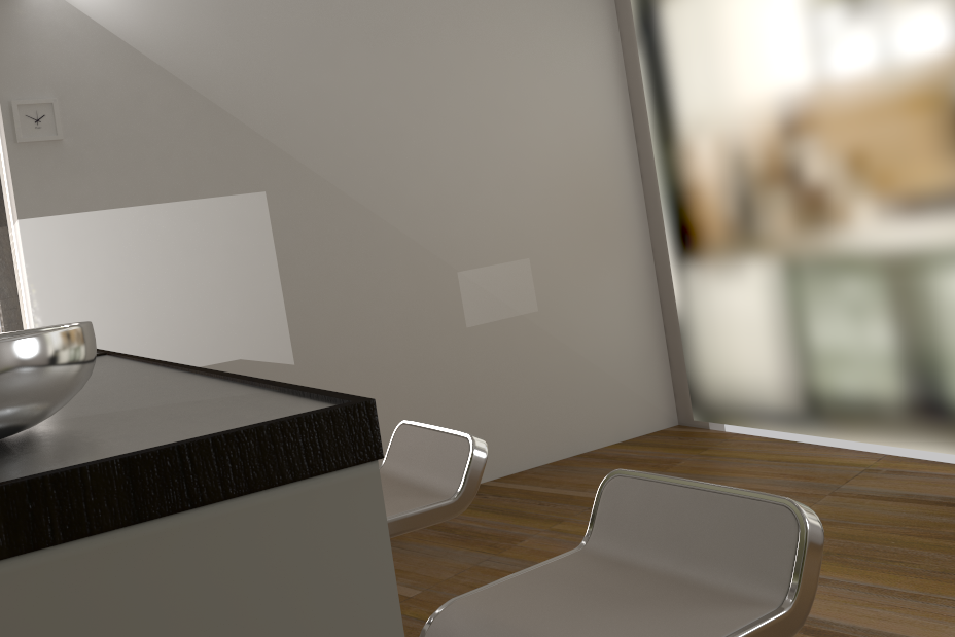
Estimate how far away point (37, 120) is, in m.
3.895
